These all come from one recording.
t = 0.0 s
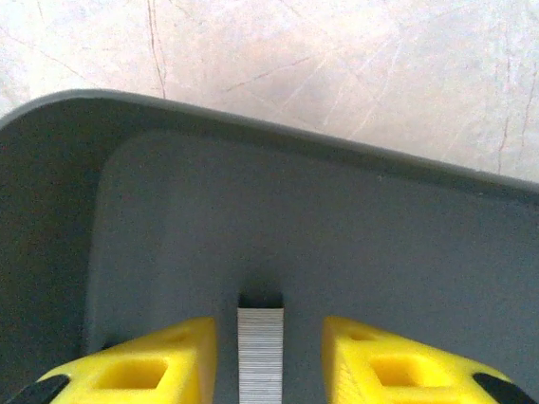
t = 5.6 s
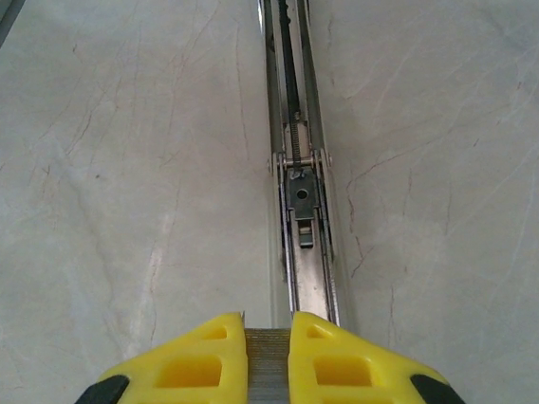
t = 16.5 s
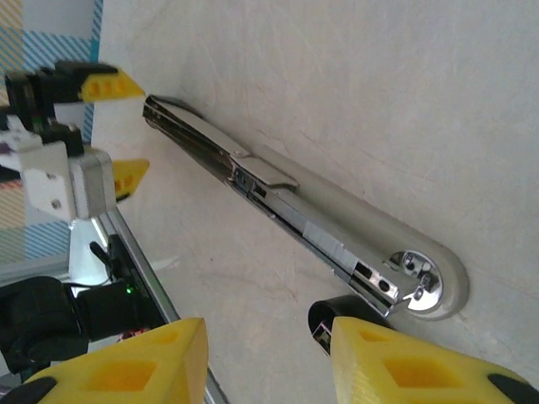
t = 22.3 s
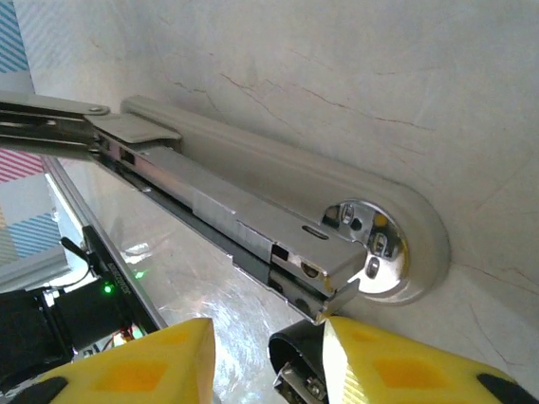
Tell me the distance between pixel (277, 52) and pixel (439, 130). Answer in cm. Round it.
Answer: 6 centimeters
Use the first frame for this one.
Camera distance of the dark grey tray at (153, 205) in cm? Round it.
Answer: 10 centimeters
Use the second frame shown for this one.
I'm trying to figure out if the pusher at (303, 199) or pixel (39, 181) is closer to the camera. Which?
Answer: the pusher at (303, 199)
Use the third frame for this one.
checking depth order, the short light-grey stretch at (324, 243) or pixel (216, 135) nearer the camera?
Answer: the short light-grey stretch at (324, 243)
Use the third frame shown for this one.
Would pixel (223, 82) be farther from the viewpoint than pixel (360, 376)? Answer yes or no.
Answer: yes
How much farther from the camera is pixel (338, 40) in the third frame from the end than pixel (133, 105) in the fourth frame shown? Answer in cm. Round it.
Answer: 3 centimeters
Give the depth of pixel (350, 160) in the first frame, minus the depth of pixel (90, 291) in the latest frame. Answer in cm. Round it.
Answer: -29 centimeters
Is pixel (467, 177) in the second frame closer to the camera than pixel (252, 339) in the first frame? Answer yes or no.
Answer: no
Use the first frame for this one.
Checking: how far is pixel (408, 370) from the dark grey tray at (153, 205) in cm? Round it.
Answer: 7 centimeters
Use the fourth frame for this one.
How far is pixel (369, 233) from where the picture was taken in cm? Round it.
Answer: 11 centimeters
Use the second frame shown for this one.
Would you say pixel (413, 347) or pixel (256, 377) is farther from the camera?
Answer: pixel (413, 347)
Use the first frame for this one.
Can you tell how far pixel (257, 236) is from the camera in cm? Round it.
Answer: 10 centimeters
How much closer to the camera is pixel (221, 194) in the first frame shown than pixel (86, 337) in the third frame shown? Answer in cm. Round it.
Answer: 30 centimeters
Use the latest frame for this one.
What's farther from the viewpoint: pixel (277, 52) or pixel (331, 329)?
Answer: pixel (277, 52)
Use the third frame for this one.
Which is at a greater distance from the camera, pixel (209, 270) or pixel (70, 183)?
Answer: pixel (209, 270)
